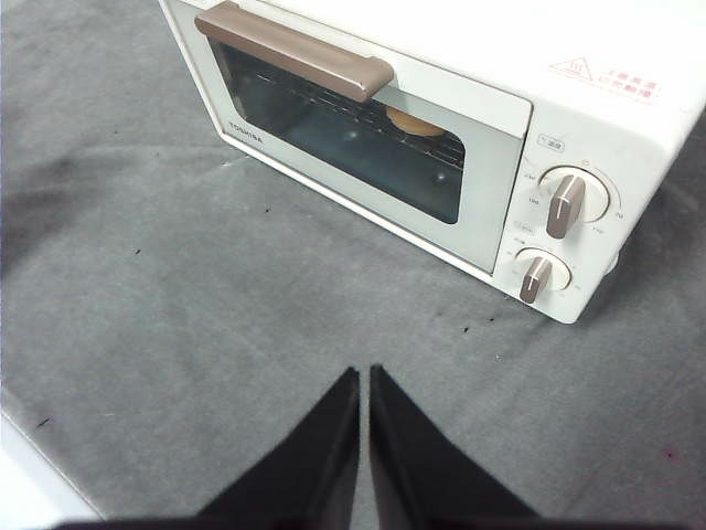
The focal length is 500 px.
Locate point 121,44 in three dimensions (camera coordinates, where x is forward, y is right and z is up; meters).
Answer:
(0.653, -0.313, 0.286)

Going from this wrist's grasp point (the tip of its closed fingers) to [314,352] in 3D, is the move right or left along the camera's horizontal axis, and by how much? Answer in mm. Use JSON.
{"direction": "left", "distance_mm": 38}

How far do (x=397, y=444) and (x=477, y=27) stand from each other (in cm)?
24.5

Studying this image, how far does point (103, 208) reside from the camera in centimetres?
49.8

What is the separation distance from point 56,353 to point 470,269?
345 millimetres

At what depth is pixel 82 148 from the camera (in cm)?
54.9

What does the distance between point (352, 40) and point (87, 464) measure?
1.125 ft

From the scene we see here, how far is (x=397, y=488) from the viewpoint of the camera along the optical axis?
8.2 centimetres

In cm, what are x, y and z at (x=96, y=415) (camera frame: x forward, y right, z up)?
(38.1, -20.2, -11.6)

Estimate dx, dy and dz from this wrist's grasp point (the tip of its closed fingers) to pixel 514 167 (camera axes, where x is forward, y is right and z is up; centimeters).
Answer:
(15.5, 8.4, 8.3)

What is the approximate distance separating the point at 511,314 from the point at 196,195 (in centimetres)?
32.0

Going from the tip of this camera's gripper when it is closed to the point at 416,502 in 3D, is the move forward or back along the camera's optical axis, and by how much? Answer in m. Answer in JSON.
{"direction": "back", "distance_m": 0.054}

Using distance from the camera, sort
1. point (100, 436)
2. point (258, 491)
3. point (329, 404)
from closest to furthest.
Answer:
point (258, 491)
point (329, 404)
point (100, 436)

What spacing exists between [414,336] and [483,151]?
167 millimetres

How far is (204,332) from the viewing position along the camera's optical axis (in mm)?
413

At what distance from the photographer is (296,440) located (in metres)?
0.086

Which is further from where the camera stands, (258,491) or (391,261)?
(391,261)

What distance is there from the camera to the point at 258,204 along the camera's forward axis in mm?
484

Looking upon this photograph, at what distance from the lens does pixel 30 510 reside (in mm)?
346

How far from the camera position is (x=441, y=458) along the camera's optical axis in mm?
79

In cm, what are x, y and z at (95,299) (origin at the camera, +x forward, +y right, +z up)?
(43.9, -23.4, -3.2)

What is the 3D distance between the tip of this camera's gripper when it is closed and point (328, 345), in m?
0.278

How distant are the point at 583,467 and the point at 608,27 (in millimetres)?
269

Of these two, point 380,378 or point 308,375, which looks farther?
point 308,375

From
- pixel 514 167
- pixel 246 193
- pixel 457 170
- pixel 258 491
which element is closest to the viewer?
pixel 258 491

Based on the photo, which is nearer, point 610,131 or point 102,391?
point 610,131

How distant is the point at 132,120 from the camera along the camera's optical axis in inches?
22.32
